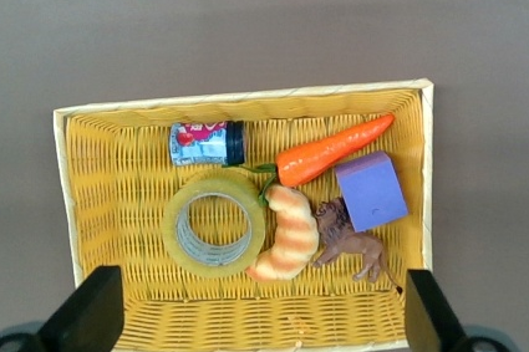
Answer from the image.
Operator: how far left-right is the tape near (217, 223) relative to the hand
Robot: left: 84 mm
Operator: I'd like the distance from the camera to the tape near (217, 223).
Robot: 571 mm
